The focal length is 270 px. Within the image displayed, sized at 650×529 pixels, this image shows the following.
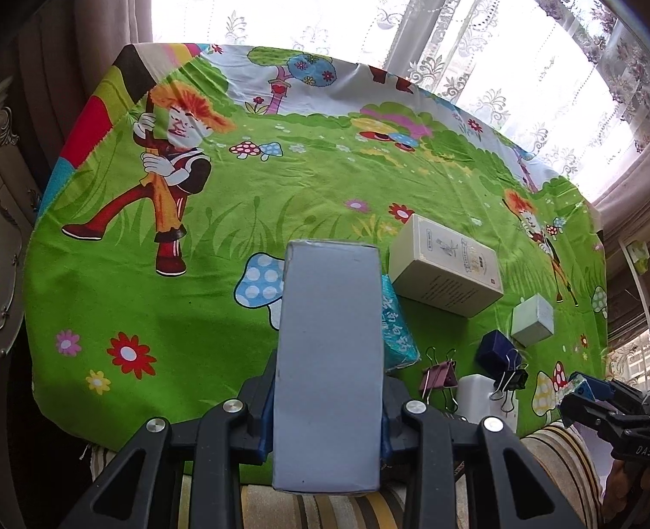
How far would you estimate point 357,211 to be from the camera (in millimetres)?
268

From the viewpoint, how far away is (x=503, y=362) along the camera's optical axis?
186mm

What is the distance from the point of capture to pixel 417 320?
8.45 inches

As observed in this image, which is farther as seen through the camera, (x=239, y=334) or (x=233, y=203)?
(x=233, y=203)

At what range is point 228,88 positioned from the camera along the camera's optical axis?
0.34 m

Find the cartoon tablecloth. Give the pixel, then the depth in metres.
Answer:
(198,299), 0.177 metres

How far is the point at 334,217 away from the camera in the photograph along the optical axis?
254 mm

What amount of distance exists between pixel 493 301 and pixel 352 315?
180mm

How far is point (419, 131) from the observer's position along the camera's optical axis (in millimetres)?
438

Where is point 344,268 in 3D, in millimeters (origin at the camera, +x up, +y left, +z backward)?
(-1, -7, -94)

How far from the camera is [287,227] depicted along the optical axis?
23.5 cm

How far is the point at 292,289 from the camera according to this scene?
8.9cm

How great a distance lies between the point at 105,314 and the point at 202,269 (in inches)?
3.37

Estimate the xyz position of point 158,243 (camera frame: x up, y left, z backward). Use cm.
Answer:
(2.1, 14.0, -19.2)

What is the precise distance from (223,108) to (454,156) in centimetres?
40.2

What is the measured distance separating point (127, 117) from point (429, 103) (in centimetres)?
54.7

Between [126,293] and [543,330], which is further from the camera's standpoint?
[543,330]

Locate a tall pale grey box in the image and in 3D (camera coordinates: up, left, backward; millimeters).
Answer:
(329, 359), at (-30, -2, -80)

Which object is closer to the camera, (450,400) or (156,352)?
(156,352)
